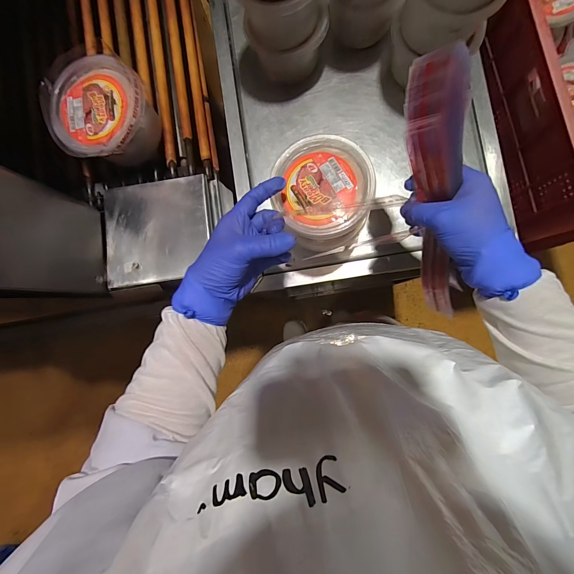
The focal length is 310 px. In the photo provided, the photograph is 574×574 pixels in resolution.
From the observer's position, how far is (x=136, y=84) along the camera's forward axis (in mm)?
373

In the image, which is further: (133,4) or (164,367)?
(133,4)

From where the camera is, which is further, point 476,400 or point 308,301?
point 308,301

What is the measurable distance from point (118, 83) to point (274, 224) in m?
0.28

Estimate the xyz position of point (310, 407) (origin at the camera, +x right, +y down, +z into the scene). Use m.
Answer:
(0.014, 0.072, 0.187)

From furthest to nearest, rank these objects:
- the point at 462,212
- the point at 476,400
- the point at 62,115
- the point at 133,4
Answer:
the point at 133,4 → the point at 62,115 → the point at 462,212 → the point at 476,400

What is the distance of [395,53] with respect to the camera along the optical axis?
456 millimetres

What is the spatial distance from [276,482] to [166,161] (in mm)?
441

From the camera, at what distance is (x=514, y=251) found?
10.36 inches

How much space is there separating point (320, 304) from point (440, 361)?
3.757 feet

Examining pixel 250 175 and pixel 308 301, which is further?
pixel 308 301

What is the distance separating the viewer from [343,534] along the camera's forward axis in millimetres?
128

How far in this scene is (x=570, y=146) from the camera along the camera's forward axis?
52.4 centimetres

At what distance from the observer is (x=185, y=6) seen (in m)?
0.50

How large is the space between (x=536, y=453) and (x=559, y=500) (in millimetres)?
22

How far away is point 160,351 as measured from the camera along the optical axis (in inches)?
11.87

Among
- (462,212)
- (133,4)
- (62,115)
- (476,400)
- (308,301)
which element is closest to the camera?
(476,400)

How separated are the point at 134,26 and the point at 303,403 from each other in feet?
1.98

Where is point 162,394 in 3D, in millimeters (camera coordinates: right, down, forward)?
(-116, 99, 289)

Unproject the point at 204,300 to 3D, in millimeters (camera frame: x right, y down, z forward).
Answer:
(-78, 13, 294)

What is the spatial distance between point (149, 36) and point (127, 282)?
1.235ft

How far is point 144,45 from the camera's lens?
47.1 cm

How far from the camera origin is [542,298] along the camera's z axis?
0.25m
